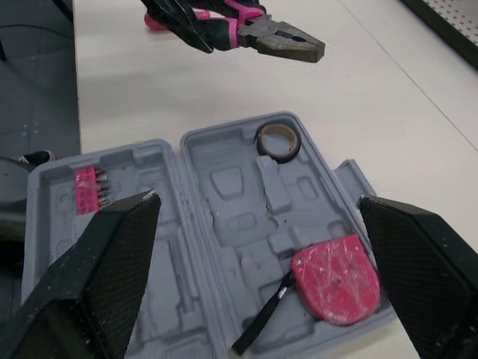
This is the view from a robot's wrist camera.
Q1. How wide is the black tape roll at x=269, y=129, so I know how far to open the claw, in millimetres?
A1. 42 mm.

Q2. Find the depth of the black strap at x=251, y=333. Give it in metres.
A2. 0.190 m.

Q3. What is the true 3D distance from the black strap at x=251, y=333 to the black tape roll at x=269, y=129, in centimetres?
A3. 18.1 cm.

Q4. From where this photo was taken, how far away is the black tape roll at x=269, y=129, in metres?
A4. 0.287 m.

